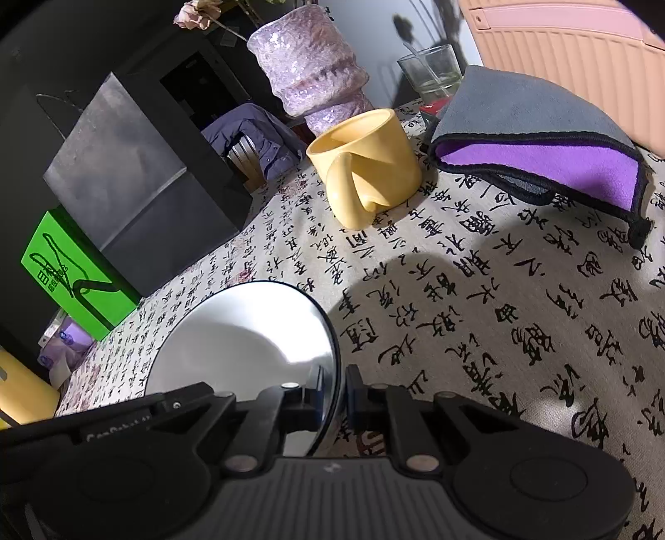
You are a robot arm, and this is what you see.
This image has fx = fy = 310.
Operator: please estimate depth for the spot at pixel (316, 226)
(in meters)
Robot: That's 0.346 m.
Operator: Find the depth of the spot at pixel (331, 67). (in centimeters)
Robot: Depth: 34.0 cm.
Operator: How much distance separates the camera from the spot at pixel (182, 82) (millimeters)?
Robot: It's about 3103 mm away.
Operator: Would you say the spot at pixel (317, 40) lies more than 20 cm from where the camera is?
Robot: yes
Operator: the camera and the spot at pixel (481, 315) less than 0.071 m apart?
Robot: no
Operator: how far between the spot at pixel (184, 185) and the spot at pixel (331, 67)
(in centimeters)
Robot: About 27.2 cm apart.
